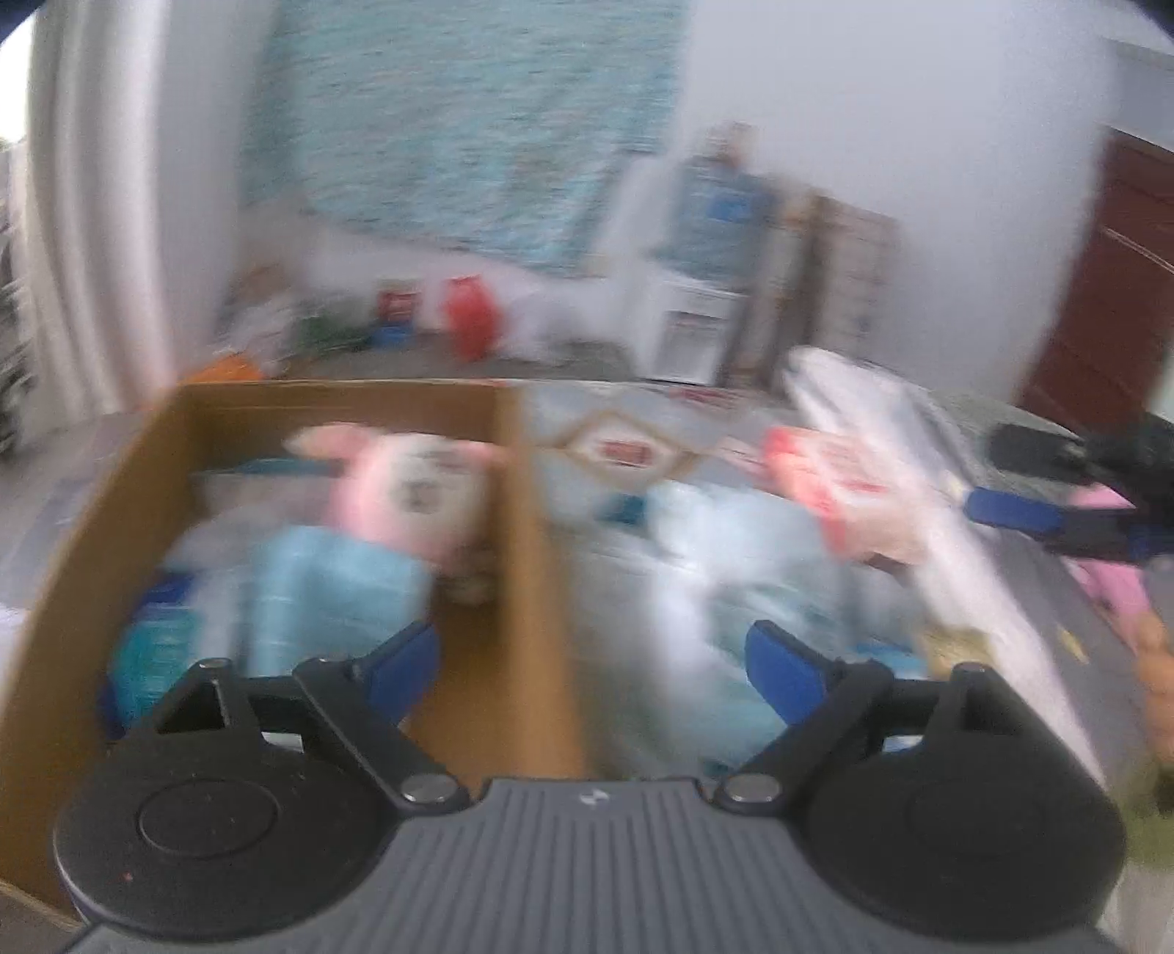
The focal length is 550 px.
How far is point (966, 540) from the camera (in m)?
0.48
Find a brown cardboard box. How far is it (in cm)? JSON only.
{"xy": [331, 408], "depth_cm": 38.7}
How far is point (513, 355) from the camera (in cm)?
177.8
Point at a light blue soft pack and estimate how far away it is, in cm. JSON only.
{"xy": [323, 602], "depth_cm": 29.5}
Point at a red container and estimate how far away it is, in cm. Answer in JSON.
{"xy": [470, 316], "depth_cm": 166.4}
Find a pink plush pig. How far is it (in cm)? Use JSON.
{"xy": [412, 492], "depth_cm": 32.2}
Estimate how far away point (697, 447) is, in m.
0.62
